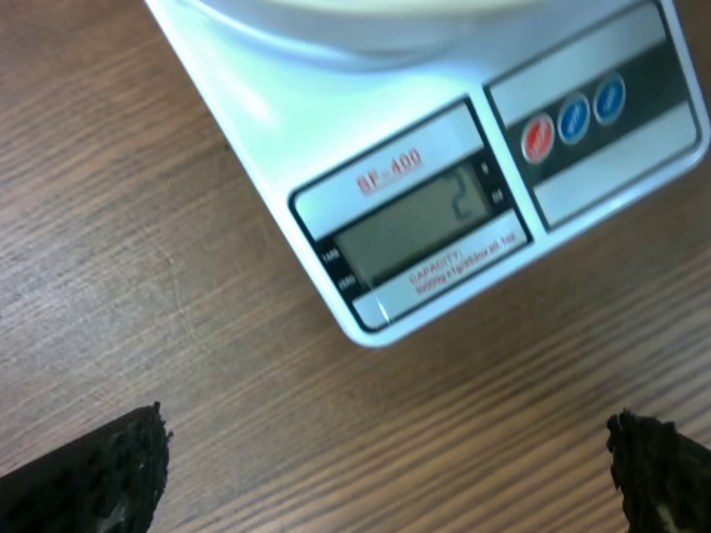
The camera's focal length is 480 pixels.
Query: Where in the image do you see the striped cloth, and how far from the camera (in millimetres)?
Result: no striped cloth in view
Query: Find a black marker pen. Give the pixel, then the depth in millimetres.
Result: not in the image
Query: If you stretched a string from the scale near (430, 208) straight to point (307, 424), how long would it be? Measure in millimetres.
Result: 94
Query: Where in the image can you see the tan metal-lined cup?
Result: tan metal-lined cup not found
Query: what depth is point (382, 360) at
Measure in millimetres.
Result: 183
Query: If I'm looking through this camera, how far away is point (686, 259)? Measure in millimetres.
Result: 182
